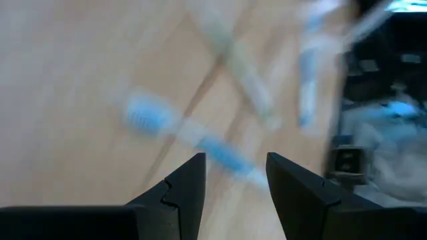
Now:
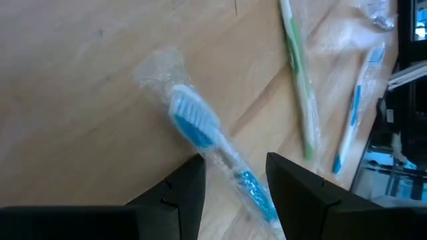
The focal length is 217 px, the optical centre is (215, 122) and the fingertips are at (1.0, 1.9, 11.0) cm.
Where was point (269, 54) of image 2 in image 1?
[198, 54]
